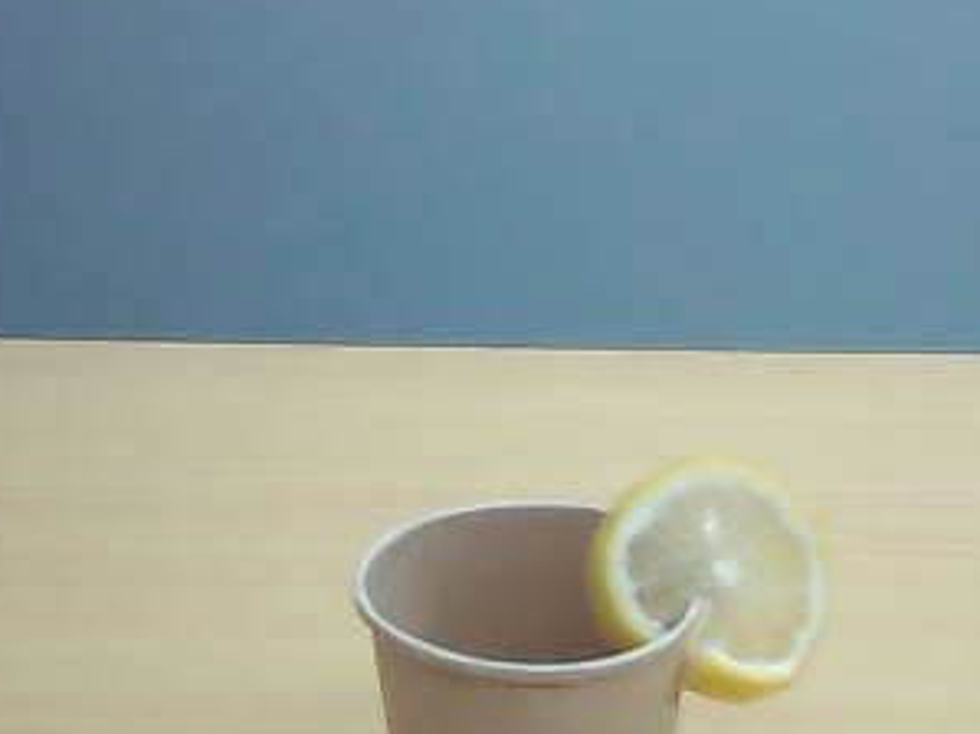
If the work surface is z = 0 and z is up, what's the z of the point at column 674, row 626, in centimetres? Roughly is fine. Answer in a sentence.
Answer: The point at column 674, row 626 is 9 centimetres above the work surface.
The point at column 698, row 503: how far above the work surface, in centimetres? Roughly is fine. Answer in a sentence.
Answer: Measured up from the work surface, the point at column 698, row 503 is at 11 centimetres.
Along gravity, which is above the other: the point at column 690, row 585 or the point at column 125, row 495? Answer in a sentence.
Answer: The one that's higher is the point at column 690, row 585.
